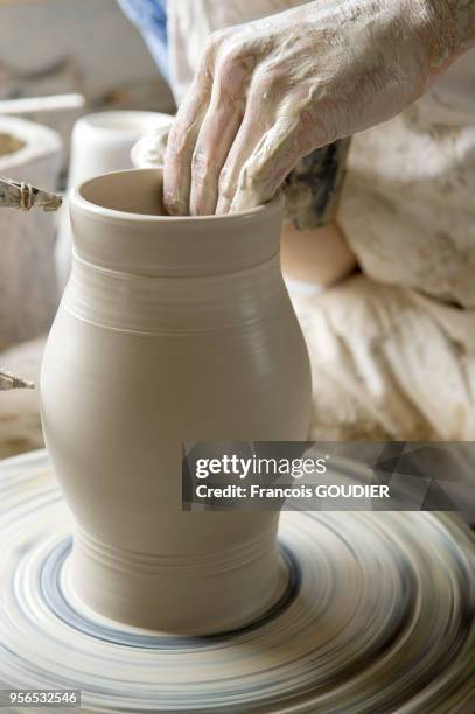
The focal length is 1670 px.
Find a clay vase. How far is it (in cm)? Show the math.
Pixel: (167, 390)
Edges: (153, 169), (174, 631)
Apparent size = √((174 − 153)² + (631 − 169)²) = 462 px
Real size ≈ 24.7 cm
Depth = focal length × real size ÷ apparent size = 1670 × 24.7 ÷ 462 = 89.3 cm
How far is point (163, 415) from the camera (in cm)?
87.7
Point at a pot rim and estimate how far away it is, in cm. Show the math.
Pixel: (160, 219)
Edges: (69, 198), (279, 210)
Apparent size = √((279 − 69)² + (210 − 198)²) = 210 px
Real size ≈ 11.1 cm
Depth = focal length × real size ÷ apparent size = 1670 × 11.1 ÷ 210 = 88.3 cm
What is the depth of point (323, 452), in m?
1.14
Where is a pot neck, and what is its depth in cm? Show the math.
Pixel: (166, 232)
Edges: (72, 221), (278, 246)
Apparent size = √((278 − 72)² + (246 − 221)²) = 208 px
Real size ≈ 10.8 cm
Depth = focal length × real size ÷ apparent size = 1670 × 10.8 ÷ 208 = 86.7 cm
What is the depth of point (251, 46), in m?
0.94
